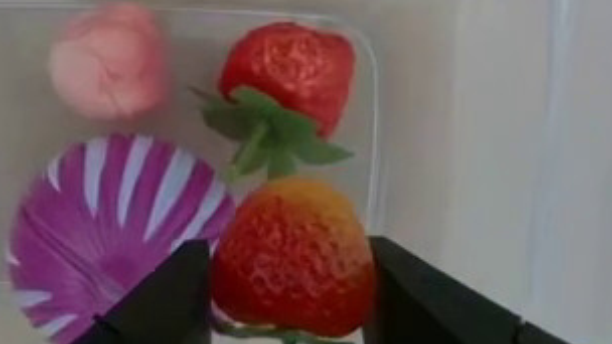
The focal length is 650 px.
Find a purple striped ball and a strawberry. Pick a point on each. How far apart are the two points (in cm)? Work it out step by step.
Purple striped ball: at (127, 198), depth ≈ 13.7 cm
Strawberry: at (274, 109), depth ≈ 14.8 cm
Difference in the image plane ≈ 3.7 cm
Depth difference = 14.8 - 13.7 = 1.1 cm
Distance = √(difference in the image plane² + depth difference²) = √(3.7² + 1.1²) = 3.9 cm
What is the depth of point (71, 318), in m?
0.137
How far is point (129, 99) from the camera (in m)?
0.151
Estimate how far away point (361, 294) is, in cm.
9.2
